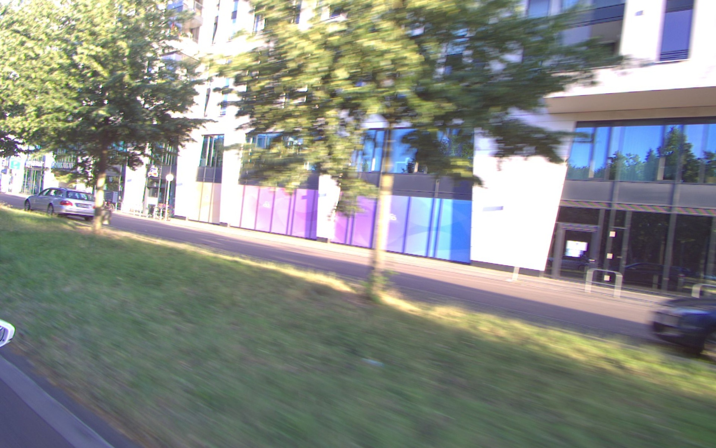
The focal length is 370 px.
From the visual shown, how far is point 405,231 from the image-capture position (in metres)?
20.6

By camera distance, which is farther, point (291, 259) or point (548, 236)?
point (548, 236)

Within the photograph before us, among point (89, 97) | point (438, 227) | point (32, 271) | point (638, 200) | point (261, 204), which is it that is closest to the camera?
point (32, 271)

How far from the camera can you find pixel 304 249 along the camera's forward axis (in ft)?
58.6

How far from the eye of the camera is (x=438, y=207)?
19610 mm

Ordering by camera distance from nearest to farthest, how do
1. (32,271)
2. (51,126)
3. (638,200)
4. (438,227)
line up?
(32,271) → (51,126) → (638,200) → (438,227)

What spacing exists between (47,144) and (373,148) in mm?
10324

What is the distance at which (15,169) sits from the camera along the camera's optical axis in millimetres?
43199

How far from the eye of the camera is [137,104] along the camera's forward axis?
10058 millimetres

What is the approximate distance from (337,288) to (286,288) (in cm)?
105

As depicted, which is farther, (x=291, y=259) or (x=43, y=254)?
(x=291, y=259)

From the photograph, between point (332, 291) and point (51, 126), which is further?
point (51, 126)

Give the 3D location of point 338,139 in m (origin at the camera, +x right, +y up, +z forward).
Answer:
(-0.36, 1.54, 6.21)

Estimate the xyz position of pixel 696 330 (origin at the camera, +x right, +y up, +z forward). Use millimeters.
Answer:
(5196, -1434, 5686)

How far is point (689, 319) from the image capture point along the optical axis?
577 centimetres

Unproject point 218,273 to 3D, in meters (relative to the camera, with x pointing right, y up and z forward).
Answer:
(-3.05, -0.82, 7.98)

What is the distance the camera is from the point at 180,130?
11794mm

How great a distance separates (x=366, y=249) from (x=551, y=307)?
13003 mm

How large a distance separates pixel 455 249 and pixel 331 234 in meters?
7.82

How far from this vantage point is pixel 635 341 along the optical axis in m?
6.73

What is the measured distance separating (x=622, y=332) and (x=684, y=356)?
1872mm

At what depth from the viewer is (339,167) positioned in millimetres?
6007

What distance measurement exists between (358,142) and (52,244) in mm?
8215
